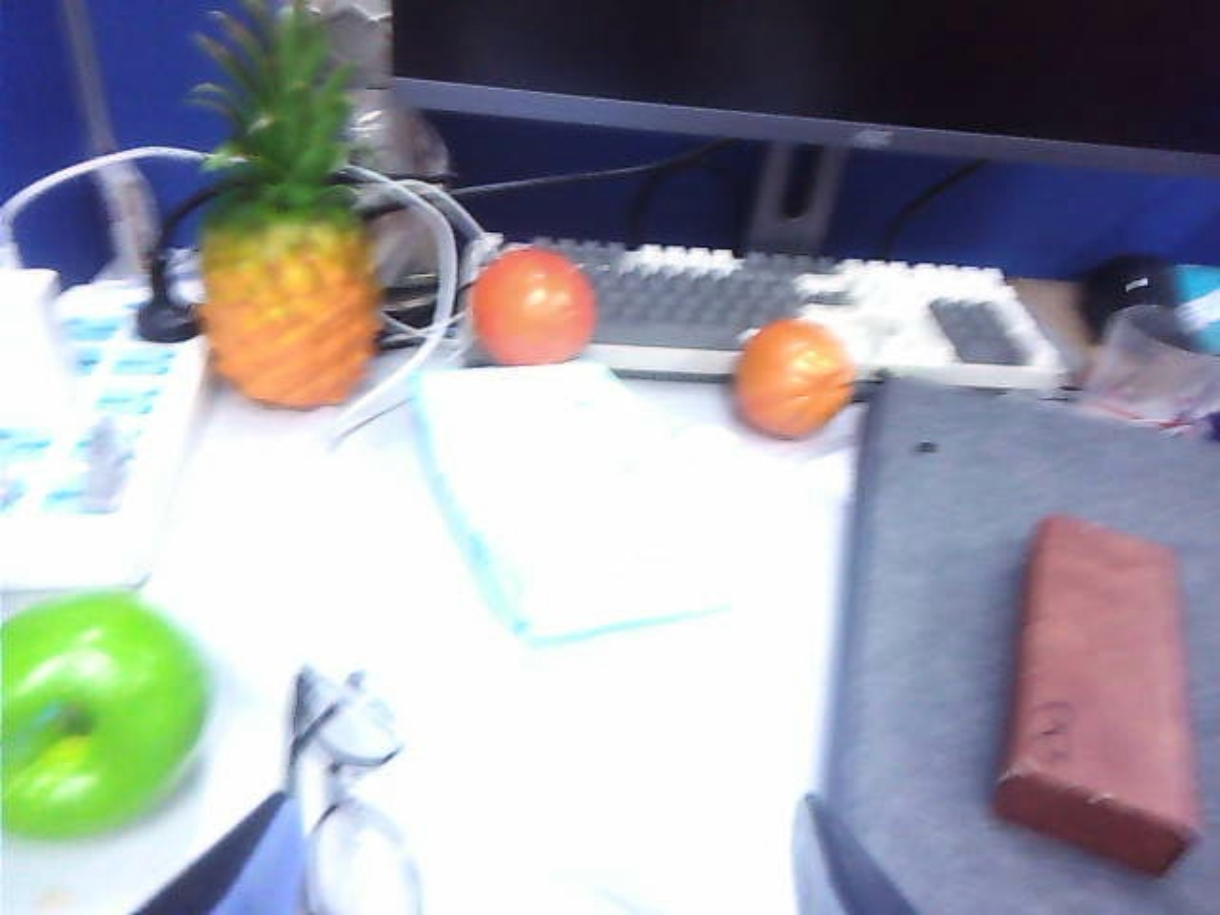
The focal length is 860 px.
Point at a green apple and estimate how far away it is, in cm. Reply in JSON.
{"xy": [86, 706], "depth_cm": 28.3}
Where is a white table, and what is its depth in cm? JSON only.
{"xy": [630, 763], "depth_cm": 35.8}
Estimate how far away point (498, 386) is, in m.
0.507
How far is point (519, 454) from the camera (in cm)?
45.5
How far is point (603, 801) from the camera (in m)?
0.342
